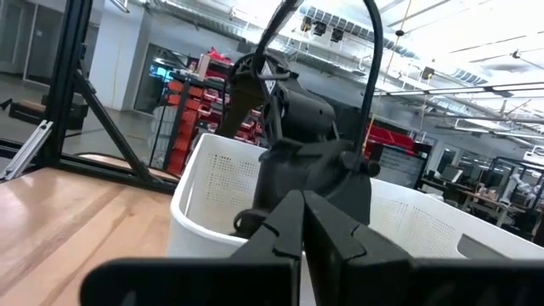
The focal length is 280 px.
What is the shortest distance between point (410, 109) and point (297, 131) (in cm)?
493.6

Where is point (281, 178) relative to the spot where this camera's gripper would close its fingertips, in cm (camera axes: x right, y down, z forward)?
(-0.3, 0.4, 15.5)

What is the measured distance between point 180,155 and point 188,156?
7.8 centimetres

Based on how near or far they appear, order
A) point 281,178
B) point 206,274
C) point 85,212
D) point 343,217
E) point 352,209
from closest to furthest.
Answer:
point 206,274
point 343,217
point 352,209
point 281,178
point 85,212

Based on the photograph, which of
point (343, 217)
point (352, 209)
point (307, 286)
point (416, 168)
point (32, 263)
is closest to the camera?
point (343, 217)

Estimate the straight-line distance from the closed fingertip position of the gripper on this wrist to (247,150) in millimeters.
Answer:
284

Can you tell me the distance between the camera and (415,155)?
221.0 centimetres

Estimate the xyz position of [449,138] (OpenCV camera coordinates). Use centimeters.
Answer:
(299.4, -28.2, 466.6)

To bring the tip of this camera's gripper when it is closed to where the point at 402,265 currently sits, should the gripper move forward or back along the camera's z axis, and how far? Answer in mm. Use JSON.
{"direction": "back", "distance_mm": 73}

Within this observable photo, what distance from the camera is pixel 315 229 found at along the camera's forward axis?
7.8cm

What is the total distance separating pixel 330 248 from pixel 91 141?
12.344 ft

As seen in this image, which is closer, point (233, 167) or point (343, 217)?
point (343, 217)

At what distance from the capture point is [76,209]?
49.3cm

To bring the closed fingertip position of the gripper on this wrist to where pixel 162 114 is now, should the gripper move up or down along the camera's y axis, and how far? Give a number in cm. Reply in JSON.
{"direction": "up", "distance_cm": 35.8}

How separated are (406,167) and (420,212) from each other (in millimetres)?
1984

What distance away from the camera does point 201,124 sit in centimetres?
226.7

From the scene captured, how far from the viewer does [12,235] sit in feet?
1.255

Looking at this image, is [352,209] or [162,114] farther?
[162,114]

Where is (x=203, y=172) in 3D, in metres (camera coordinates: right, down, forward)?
(-0.096, 0.025, 0.377)

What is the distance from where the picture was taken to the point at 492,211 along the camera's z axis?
12.343 ft

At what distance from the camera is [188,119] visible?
2325 millimetres

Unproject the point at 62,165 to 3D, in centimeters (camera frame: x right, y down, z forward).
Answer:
(-48.7, 2.5, 63.0)

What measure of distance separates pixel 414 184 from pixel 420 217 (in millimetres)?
2034

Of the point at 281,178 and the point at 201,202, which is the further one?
the point at 201,202

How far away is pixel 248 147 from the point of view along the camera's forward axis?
38.7cm

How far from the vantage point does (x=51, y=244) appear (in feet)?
1.274

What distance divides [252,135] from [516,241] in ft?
6.468
